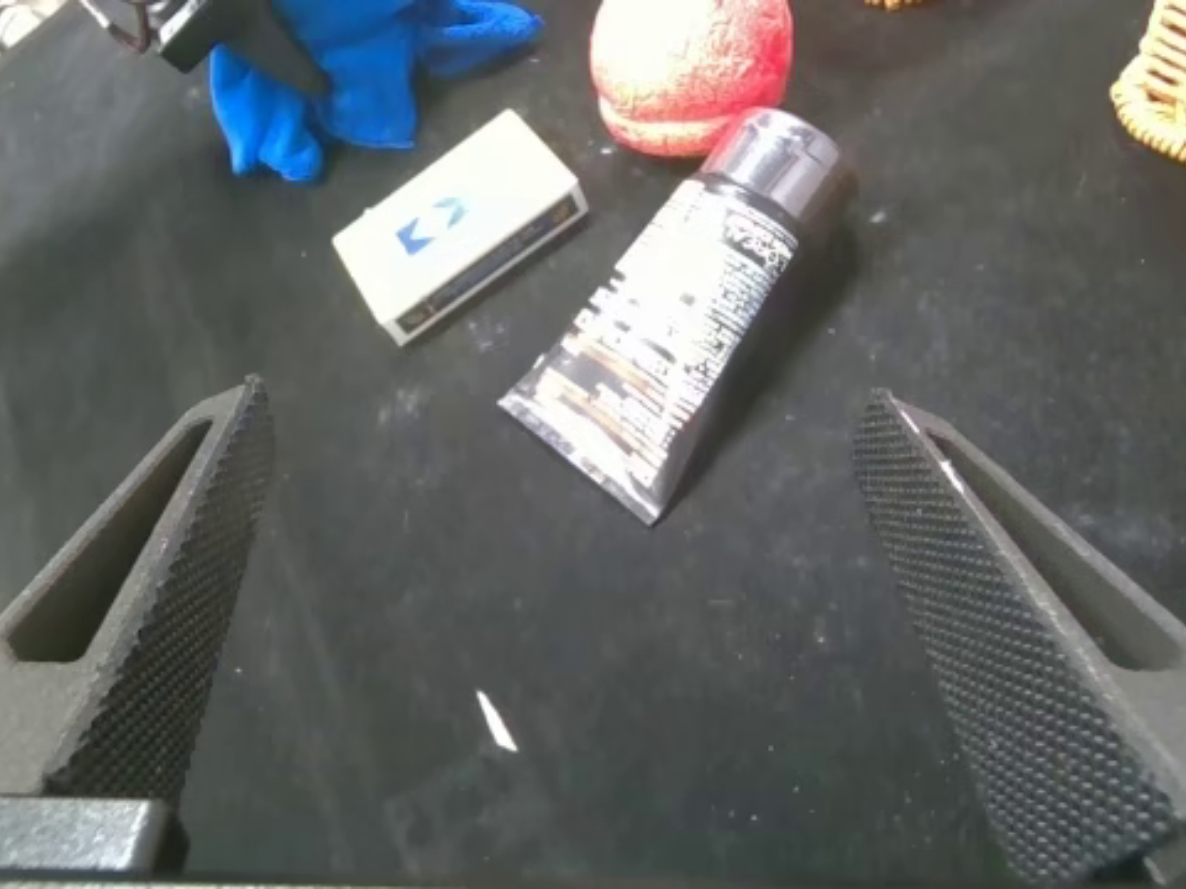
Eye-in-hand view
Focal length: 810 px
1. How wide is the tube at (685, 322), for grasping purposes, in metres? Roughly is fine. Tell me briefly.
Width-wise, the tube at (685, 322) comes in at 0.05 m.
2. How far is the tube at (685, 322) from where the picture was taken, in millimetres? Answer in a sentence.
The tube at (685, 322) appears at a camera distance of 253 mm.
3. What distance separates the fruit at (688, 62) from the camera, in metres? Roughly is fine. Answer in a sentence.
The range from the camera to the fruit at (688, 62) is 0.27 m.
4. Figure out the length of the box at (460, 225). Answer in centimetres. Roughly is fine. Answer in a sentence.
The maximum extent of the box at (460, 225) is roughly 10 cm.
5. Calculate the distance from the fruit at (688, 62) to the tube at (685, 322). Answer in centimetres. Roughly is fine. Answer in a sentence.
The actual distance between the fruit at (688, 62) and the tube at (685, 322) is close to 9 cm.
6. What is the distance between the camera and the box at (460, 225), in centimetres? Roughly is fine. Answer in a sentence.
The box at (460, 225) lies at roughly 33 cm from the camera.
